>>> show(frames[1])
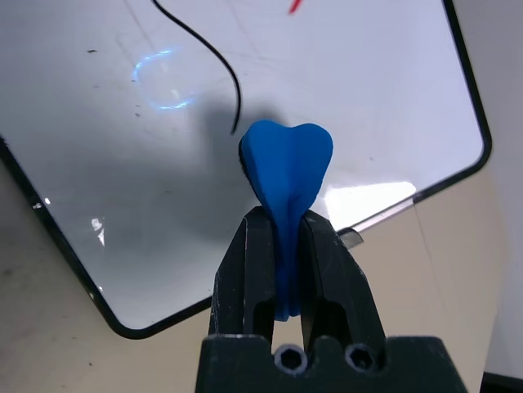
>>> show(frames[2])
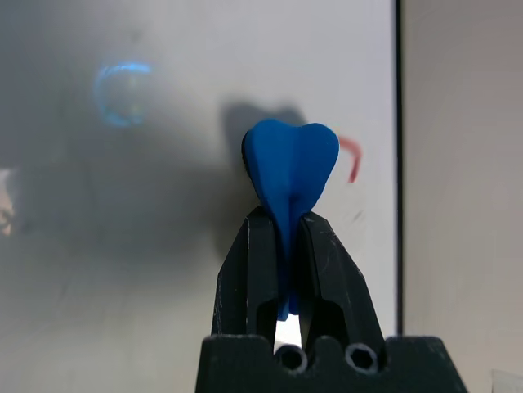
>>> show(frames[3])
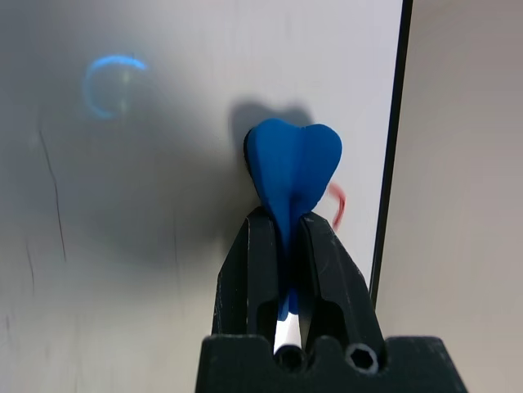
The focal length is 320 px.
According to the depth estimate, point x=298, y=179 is 5 inches from the camera.
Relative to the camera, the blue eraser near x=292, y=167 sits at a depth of 5 inches.
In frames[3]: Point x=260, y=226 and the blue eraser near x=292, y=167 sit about 1 inch from each other.
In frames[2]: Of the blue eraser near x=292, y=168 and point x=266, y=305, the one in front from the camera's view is point x=266, y=305.
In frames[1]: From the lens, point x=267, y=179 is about 4 inches away.
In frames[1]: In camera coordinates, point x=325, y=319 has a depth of 3 inches.
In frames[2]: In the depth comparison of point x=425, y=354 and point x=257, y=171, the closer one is point x=425, y=354.
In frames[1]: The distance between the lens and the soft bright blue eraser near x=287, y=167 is 5 inches.
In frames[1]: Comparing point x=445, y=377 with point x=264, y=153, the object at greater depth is point x=264, y=153.
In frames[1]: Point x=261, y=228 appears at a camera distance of 4 inches.
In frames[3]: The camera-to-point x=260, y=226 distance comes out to 4 inches.
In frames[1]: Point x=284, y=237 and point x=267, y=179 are 1 inch apart.
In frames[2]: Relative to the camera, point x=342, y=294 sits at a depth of 3 inches.
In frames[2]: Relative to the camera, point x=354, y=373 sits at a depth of 2 inches.
